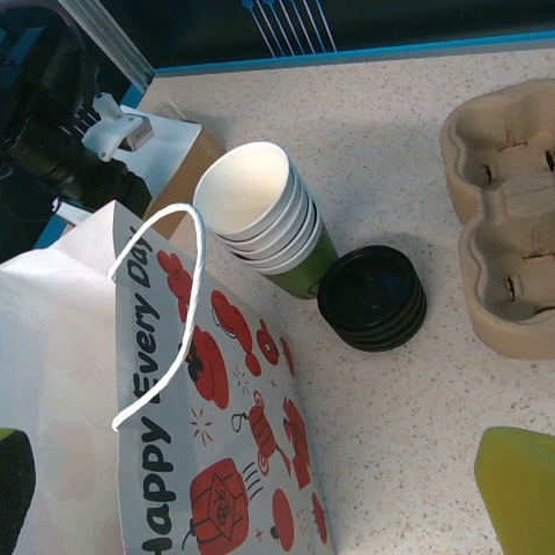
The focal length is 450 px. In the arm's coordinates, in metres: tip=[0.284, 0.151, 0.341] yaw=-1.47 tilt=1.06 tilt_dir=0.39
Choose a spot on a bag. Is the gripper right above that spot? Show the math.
Bag: at (217, 476)
Where the gripper would land: (451, 518)
Error right in the picture ≈ -0.095 m
Error up in the picture ≈ 0.017 m
Picture right, in the arm's axes = (cos(yaw), sin(yaw)) = (cos(-1.47), sin(-1.47)) = (0.101, -0.995)
Picture up, in the arm's axes = (-sin(yaw), cos(yaw)) = (0.995, 0.101)
Move = error right × picture right + error up × picture up = -0.095 × (0.101, -0.995) + 0.017 × (0.995, 0.101) = (0.007, 0.096) m
Goal = tip + move = (0.284, 0.151) + (0.007, 0.096) = (0.291, 0.247) m
Length of the move = √(0.007² + 0.096²) = 0.096 m
Lined up (within 0.02 m)? 0.096 ≥ 0.02, so no
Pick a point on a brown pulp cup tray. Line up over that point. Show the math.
Brown pulp cup tray: at (534, 245)
Where the gripper would land: (451, 518)
Error right in the picture ≈ 0.106 m
Error up in the picture ≈ 0.175 m
Picture right, in the arm's axes = (cos(yaw), sin(yaw)) = (cos(-1.47), sin(-1.47)) = (0.101, -0.995)
Picture up, in the arm's axes = (-sin(yaw), cos(yaw)) = (0.995, 0.101)
Move = error right × picture right + error up × picture up = 0.106 × (0.101, -0.995) + 0.175 × (0.995, 0.101) = (0.185, -0.088) m
Goal = tip + move = (0.284, 0.151) + (0.185, -0.088) = (0.469, 0.063) m
Length of the move = √(0.185² + (-0.088)²) = 0.205 m
Already lined up (within 0.02 m)? 0.205 ≥ 0.02, so no
